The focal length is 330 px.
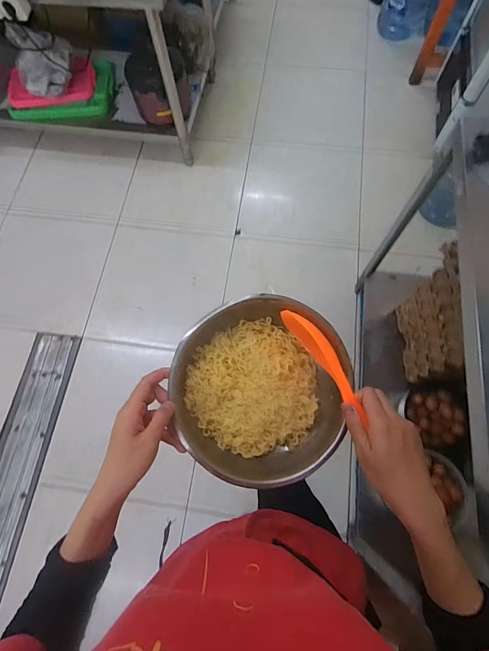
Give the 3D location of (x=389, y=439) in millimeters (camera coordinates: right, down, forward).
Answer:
(147, 117, 341)

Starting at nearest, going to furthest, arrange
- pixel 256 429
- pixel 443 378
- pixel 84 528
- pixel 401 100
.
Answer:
pixel 84 528 < pixel 256 429 < pixel 443 378 < pixel 401 100

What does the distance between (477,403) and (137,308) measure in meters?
1.311

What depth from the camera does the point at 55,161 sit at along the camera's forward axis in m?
1.797

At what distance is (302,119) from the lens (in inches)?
73.36

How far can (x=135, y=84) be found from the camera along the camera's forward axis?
152.7 cm

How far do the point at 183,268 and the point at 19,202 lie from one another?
1.061m

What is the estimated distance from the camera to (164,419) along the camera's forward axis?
0.356m

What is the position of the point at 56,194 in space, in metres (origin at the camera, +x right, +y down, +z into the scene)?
(-1.033, -0.721, 1.839)

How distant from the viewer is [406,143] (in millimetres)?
1771

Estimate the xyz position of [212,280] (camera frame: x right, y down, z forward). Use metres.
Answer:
(-0.149, -0.216, 1.585)

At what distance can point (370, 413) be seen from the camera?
0.359 metres

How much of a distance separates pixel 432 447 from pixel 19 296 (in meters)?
1.990

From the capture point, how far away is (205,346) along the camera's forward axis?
17.23 inches

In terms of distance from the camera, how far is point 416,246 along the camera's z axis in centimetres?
151.6

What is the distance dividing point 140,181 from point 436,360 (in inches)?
64.79

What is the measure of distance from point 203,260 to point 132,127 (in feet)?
2.881

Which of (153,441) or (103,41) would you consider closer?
(153,441)

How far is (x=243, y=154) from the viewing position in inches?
71.01

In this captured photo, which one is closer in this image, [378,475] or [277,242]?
[378,475]

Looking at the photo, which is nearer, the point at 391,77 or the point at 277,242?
the point at 277,242

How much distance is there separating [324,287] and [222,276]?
0.478 metres

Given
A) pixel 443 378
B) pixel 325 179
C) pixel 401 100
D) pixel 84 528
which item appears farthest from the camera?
pixel 401 100
